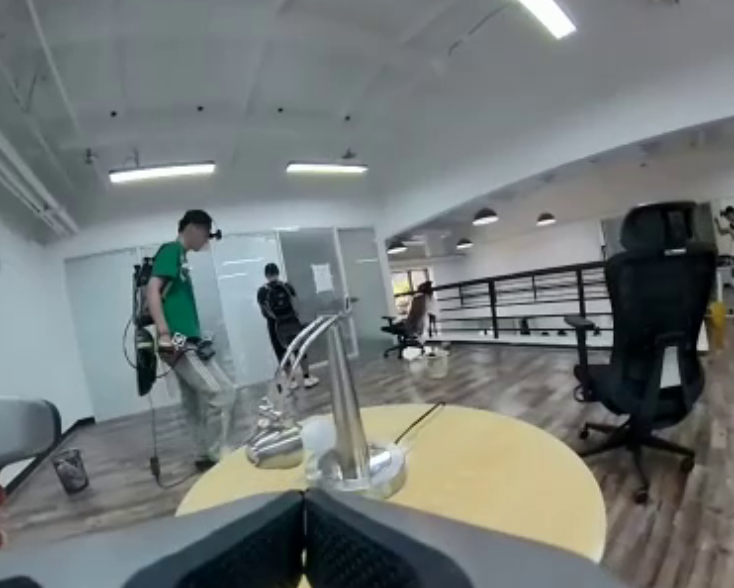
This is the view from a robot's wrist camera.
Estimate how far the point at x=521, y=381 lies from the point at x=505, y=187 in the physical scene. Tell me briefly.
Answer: Around 255 centimetres.
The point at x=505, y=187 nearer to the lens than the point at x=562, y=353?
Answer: Nope.
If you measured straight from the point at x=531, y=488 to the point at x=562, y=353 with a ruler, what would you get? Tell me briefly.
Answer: Roughly 379 centimetres in a straight line.
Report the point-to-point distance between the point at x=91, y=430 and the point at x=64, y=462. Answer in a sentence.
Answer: My estimate is 189 centimetres.
